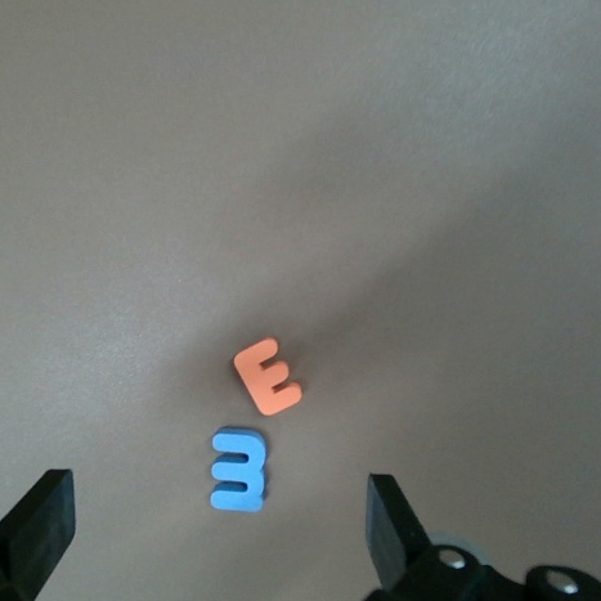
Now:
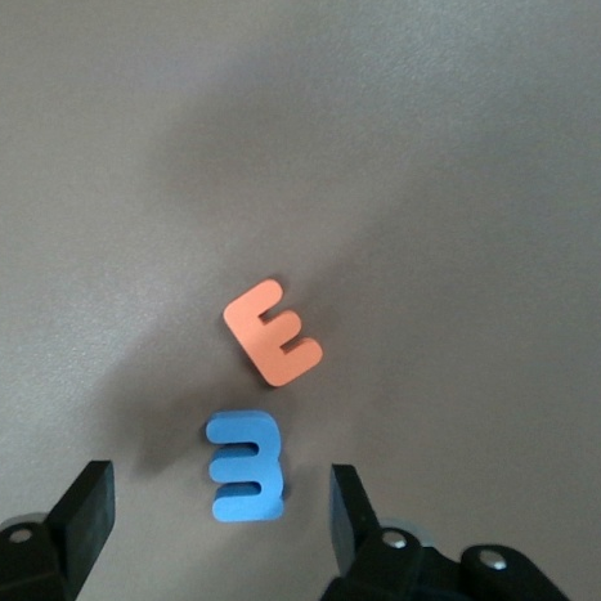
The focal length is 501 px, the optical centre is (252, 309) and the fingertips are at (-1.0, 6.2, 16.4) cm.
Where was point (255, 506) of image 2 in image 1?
[241, 500]
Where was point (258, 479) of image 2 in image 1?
[246, 480]
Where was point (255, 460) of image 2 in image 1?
[245, 466]
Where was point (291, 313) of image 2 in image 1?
[283, 364]
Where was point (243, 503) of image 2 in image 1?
[233, 497]
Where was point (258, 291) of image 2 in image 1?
[261, 345]
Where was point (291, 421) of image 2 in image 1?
[275, 441]
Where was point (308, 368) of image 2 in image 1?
[290, 405]
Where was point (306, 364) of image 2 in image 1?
[289, 402]
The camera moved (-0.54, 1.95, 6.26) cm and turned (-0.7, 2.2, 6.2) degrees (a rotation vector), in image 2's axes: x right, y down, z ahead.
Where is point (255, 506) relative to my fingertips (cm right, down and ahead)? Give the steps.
Same point in image 1: (241, 500)
Lens distortion: small
With the camera's turn undone = (241, 500) rotated by (0.7, -2.2, -6.2) degrees = (242, 494)
Parallax in x = 242 - 255 = -13 px
Pixels from centre = 242 - 252 = -10 px
Depth = (focal length * move right - pixels from centre * move ahead) / parallax = (501 * (-0.54) - (-10) * 6.26) / (-13) = (-270.54 - (-62.6)) / (-13) = -207.94 / (-13) = 16.0 cm
Right of the camera = (x - centre x) * depth / focal length = (255 - 252) * 16.0 / 501 = 0.1 cm
Down from the camera = (y - centre y) * depth / focal length = (506 - 309) * 16.0 / 501 = 6.3 cm
Offset = (right, down, depth) - fingertips = (0.1, 6.3, 16.0) - (-1.0, 6.2, 16.4) = (1.1, 0.1, -0.4) cm
Between the fingers? yes
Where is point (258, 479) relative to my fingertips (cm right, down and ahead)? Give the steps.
Same point in image 1: (246, 480)
Lens distortion: small
With the camera's turn undone = (246, 480) rotated by (0.7, -2.2, -6.2) degrees = (245, 474)
Parallax in x = 245 - 258 = -13 px
Pixels from centre = 245 - 252 = -7 px
Depth = (focal length * move right - pixels from centre * move ahead) / parallax = (501 * (-0.54) - (-7) * 6.26) / (-13) = (-270.54 - (-43.82)) / (-13) = -226.72 / (-13) = 17.4 cm
Right of the camera = (x - centre x) * depth / focal length = (258 - 252) * 17.4 / 501 = 0.2 cm
Down from the camera = (y - centre y) * depth / focal length = (479 - 309) * 17.4 / 501 = 5.9 cm
Offset = (right, down, depth) - fingertips = (0.2, 5.9, 17.4) - (-1.0, 6.2, 16.4) = (1.2, -0.3, 1.0) cm
Between the fingers? maybe
